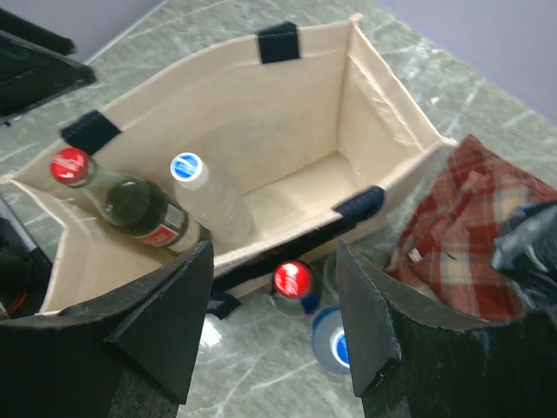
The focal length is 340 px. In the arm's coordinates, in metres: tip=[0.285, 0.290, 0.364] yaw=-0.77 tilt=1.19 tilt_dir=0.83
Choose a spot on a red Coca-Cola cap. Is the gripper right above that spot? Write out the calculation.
Red Coca-Cola cap: pixel (292, 274)
Spot straight below the gripper: (290, 277)
Gap right in the image ≈ 0.002 m
Gap up in the image ≈ 0.002 m
Image right, in the arm's axes = (cos(yaw), sin(yaw)) = (cos(-0.77), sin(-0.77)) = (0.718, -0.696)
Image up, in the arm's axes = (-sin(yaw), cos(yaw)) = (0.696, 0.718)
Move = gap right × image right + gap up × image up = 0.002 × (0.718, -0.696) + 0.002 × (0.696, 0.718) = (0.003, 0.000) m
Target = tip + move = (0.285, 0.290) + (0.003, 0.000) = (0.288, 0.290) m
Length of the move = √(0.003² + 0.000²) = 0.003 m
Lined up (within 0.02 m)? 0.003 < 0.02, so yes
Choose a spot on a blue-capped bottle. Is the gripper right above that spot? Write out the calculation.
Blue-capped bottle: pixel (205, 192)
Spot straight below the gripper: (290, 277)
Gap right in the image ≈ -0.089 m
Gap up in the image ≈ 0.092 m
Image right, in the arm's axes = (cos(yaw), sin(yaw)) = (cos(-0.77), sin(-0.77)) = (0.718, -0.696)
Image up, in the arm's axes = (-sin(yaw), cos(yaw)) = (0.696, 0.718)
Move = gap right × image right + gap up × image up = -0.089 × (0.718, -0.696) + 0.092 × (0.696, 0.718) = (0.000, 0.128) m
Target = tip + move = (0.285, 0.290) + (0.000, 0.128) = (0.285, 0.418) m
Length of the move = √(0.000² + 0.128²) = 0.128 m
Lined up (within 0.02 m)? 0.128 ≥ 0.02, so no
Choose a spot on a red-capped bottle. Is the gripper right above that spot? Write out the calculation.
Red-capped bottle: pixel (128, 200)
Spot straight below the gripper: (290, 277)
Gap right in the image ≈ -0.147 m
Gap up in the image ≈ 0.072 m
Image right, in the arm's axes = (cos(yaw), sin(yaw)) = (cos(-0.77), sin(-0.77)) = (0.718, -0.696)
Image up, in the arm's axes = (-sin(yaw), cos(yaw)) = (0.696, 0.718)
Move = gap right × image right + gap up × image up = -0.147 × (0.718, -0.696) + 0.072 × (0.696, 0.718) = (-0.055, 0.154) m
Target = tip + move = (0.285, 0.290) + (-0.055, 0.154) = (0.230, 0.444) m
Length of the move = √((-0.055)² + 0.154²) = 0.164 m
Lined up (within 0.02 m)? 0.164 ≥ 0.02, so no
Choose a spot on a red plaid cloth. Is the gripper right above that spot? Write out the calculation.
Red plaid cloth: pixel (441, 256)
Spot straight below the gripper: (290, 277)
Gap right in the image ≈ 0.184 m
Gap up in the image ≈ 0.049 m
Image right, in the arm's axes = (cos(yaw), sin(yaw)) = (cos(-0.77), sin(-0.77)) = (0.718, -0.696)
Image up, in the arm's axes = (-sin(yaw), cos(yaw)) = (0.696, 0.718)
Move = gap right × image right + gap up × image up = 0.184 × (0.718, -0.696) + 0.049 × (0.696, 0.718) = (0.166, -0.093) m
Target = tip + move = (0.285, 0.290) + (0.166, -0.093) = (0.451, 0.197) m
Length of the move = √(0.166² + (-0.093)²) = 0.190 m
Lined up (within 0.02 m)? 0.190 ≥ 0.02, so no
